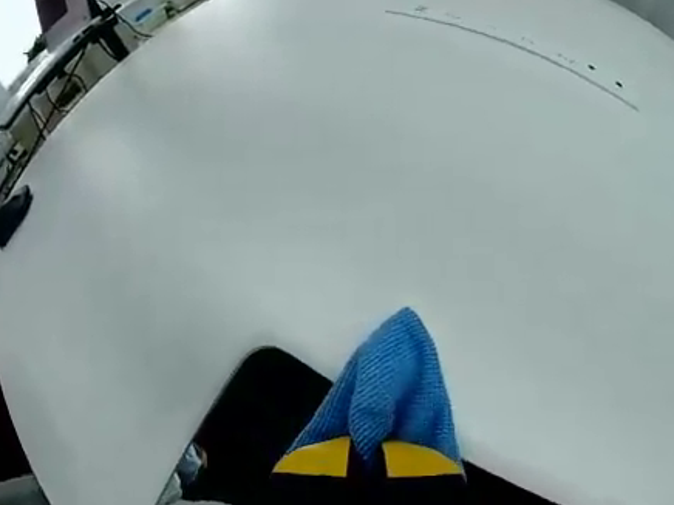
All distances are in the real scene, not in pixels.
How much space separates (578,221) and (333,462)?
0.597ft

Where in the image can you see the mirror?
(238, 422)

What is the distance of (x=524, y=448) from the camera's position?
0.348 feet

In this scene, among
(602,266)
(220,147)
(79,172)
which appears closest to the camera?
(602,266)

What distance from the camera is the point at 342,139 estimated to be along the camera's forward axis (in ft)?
0.675

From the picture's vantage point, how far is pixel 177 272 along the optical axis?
0.178 meters

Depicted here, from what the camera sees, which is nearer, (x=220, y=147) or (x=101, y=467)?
(x=101, y=467)

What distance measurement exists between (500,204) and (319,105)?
0.482 ft

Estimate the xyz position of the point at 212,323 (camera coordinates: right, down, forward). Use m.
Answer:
(-0.066, 0.036, 0.159)

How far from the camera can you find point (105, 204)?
0.739ft

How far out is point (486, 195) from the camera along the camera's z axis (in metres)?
0.171

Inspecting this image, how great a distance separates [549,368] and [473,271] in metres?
0.061

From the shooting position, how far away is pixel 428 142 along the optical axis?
195 mm

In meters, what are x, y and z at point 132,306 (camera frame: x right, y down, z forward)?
(-0.129, 0.030, 0.173)

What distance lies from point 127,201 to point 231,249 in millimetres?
121

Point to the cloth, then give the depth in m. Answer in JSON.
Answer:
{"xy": [384, 383], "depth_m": 0.101}

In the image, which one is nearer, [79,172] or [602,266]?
[602,266]

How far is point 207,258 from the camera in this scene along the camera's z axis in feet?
0.586

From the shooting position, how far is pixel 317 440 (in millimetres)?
99
